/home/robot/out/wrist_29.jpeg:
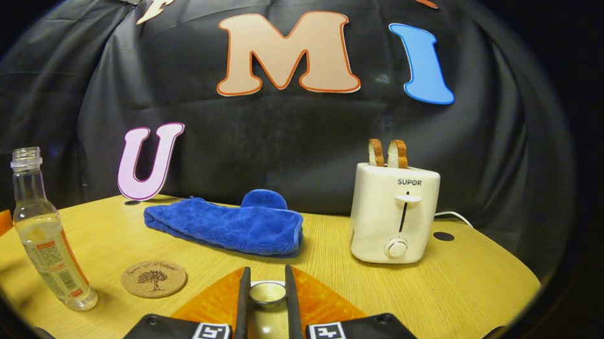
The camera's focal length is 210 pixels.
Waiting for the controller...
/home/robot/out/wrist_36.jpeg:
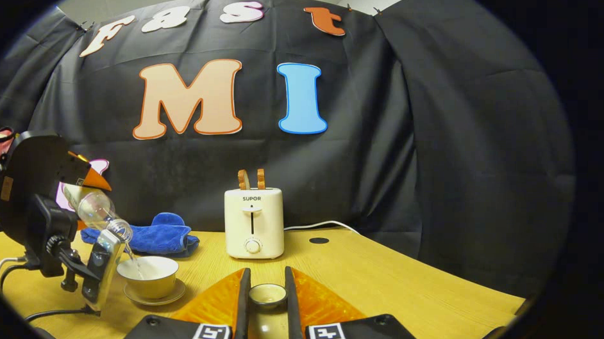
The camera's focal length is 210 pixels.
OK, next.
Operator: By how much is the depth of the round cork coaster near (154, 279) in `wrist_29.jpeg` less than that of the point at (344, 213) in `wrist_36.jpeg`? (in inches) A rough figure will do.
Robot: 20 inches
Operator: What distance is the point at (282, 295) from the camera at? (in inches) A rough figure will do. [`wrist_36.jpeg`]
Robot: 4 inches
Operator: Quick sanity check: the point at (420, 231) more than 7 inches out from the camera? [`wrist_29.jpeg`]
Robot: yep
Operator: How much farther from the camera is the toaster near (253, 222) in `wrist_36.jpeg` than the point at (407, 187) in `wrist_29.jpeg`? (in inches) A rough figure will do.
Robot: 5 inches
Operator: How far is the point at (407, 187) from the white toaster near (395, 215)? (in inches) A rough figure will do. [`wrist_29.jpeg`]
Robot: 2 inches
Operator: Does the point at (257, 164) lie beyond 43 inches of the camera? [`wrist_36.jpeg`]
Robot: nope
